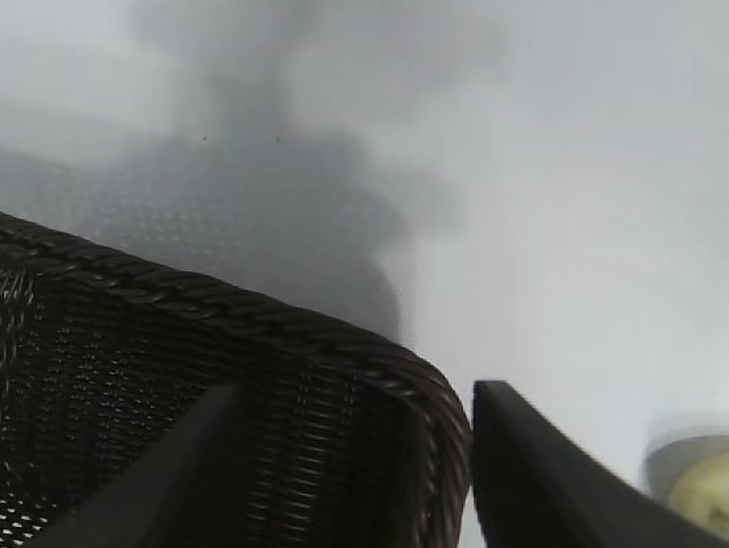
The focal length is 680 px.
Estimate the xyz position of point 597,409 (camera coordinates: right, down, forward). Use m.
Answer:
(0.101, 0.059, 0.302)

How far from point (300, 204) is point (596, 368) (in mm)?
158

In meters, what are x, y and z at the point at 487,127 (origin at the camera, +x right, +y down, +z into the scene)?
(0.058, -0.069, 0.322)

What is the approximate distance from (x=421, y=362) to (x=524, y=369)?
0.107 meters

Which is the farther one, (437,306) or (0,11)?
(0,11)

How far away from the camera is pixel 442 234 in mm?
323

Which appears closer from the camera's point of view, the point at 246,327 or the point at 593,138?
the point at 246,327

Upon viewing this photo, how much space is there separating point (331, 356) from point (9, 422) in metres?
0.230

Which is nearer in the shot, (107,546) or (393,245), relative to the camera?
(107,546)

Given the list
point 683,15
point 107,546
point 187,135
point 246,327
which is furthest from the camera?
point 187,135

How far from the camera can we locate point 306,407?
326 mm

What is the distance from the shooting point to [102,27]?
0.375m

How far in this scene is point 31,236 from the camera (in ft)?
0.844

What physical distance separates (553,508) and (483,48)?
28.0 centimetres

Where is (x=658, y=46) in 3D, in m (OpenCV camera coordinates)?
(0.131, -0.102, 0.308)

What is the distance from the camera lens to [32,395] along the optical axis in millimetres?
359

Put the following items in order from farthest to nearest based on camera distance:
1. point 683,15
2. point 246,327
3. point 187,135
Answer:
1. point 187,135
2. point 683,15
3. point 246,327

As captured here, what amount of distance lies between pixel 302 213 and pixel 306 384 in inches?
3.33

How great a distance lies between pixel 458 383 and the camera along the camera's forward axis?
316 millimetres

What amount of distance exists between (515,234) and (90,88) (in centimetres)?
24.5

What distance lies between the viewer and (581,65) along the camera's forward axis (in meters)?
0.315

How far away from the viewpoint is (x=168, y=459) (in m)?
0.091

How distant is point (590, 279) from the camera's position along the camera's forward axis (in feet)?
1.006
